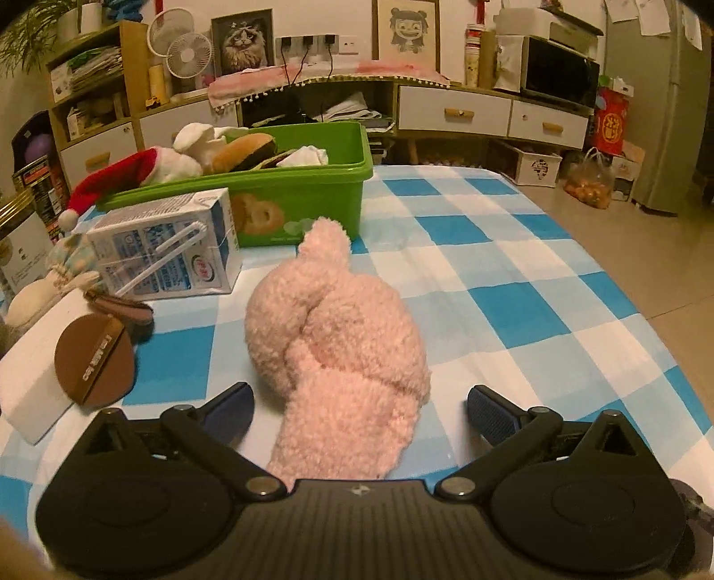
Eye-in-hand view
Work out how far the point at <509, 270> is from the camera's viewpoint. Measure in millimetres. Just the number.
234
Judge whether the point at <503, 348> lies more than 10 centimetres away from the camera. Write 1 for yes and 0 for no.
1
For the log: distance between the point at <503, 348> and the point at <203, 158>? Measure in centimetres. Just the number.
30.8
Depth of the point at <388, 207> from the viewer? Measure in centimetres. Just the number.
31.3
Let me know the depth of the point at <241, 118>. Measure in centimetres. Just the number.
92.5
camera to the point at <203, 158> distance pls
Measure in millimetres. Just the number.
278
